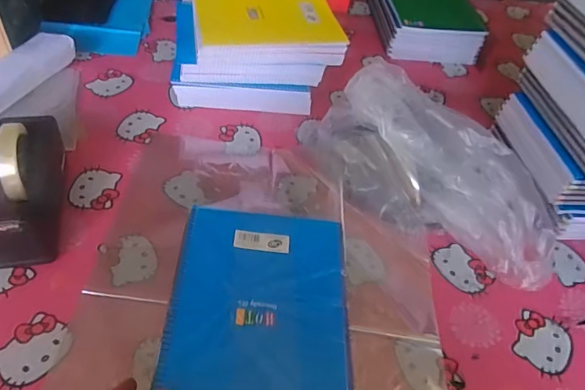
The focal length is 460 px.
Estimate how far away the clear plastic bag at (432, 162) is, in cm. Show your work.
Edge pixels: (325, 114), (551, 273)
Actual size: about 40.2 cm
Size in the image = sqrt((551 - 325)^2 + (273 - 114)^2) = 276 px
Distance = focal length * actual size / size in the image = 460 * 40.2 / 276 = 67.0 cm
